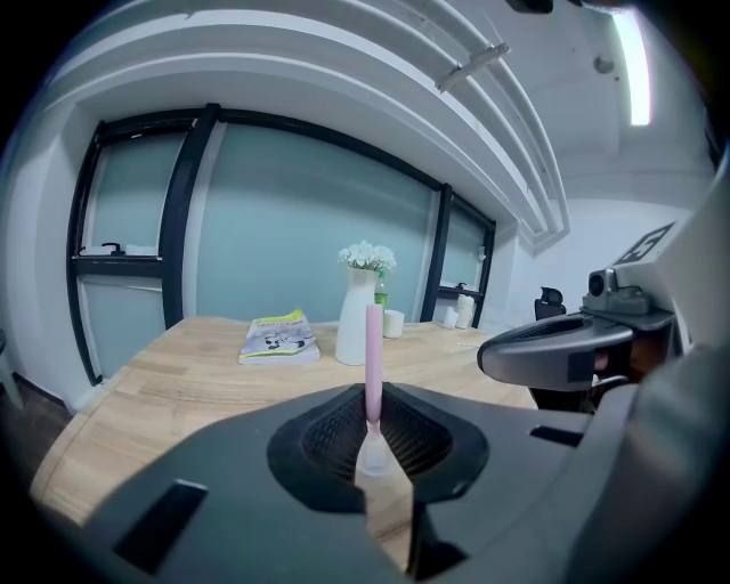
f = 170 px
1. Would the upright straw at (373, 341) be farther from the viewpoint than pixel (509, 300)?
no
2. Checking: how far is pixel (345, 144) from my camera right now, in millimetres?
833mm
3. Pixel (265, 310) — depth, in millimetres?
866mm
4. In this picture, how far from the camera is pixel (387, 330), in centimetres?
61.9cm
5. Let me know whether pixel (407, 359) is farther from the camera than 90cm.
no
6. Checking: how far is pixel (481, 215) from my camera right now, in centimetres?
145.2cm
